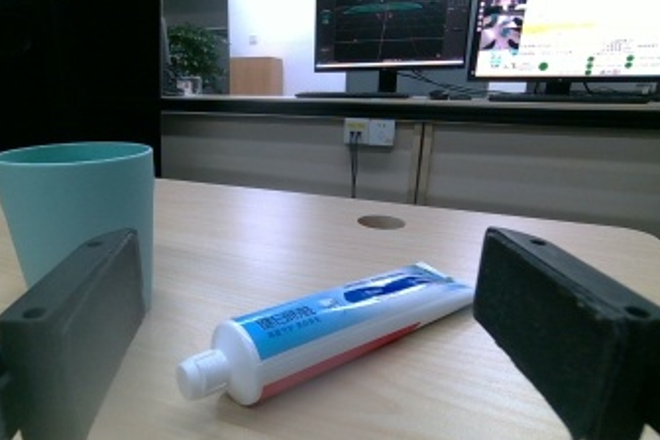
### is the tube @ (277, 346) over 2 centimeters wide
Yes

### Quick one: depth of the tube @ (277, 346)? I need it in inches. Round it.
7 inches

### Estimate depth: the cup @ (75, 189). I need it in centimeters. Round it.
21 centimeters

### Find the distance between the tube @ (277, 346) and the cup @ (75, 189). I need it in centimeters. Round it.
12 centimeters

